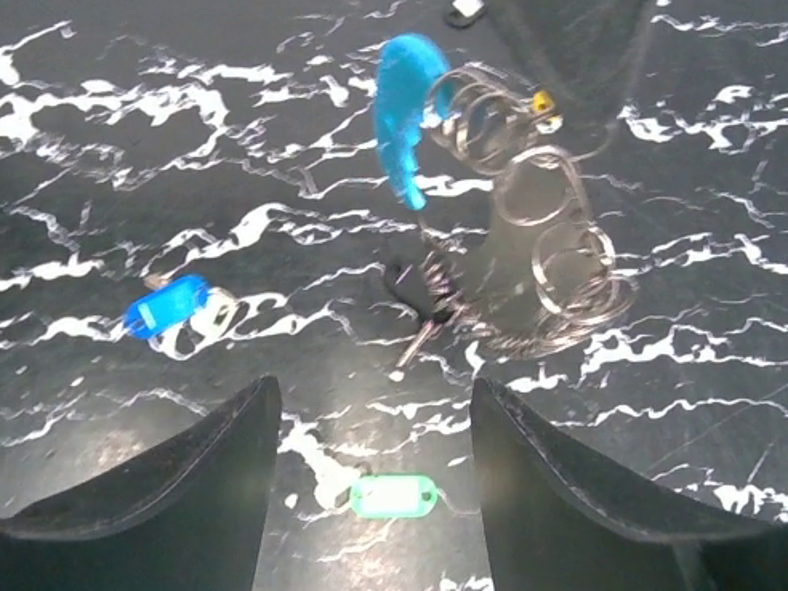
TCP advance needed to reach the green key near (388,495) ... 0.06 m.
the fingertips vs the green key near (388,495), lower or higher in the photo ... Higher.
